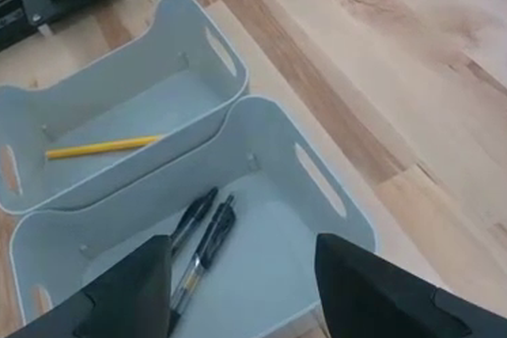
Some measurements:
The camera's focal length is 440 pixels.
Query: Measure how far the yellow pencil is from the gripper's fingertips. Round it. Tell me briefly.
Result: 13 inches in a straight line.
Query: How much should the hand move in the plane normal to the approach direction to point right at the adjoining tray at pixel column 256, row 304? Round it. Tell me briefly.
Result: The gripper should go 1 inch right and 5 inches down.
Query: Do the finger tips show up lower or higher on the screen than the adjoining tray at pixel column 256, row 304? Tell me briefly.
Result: The finger tips are higher in the frame.
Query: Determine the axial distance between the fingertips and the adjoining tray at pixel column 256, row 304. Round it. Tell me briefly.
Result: I'd say 6 inches.
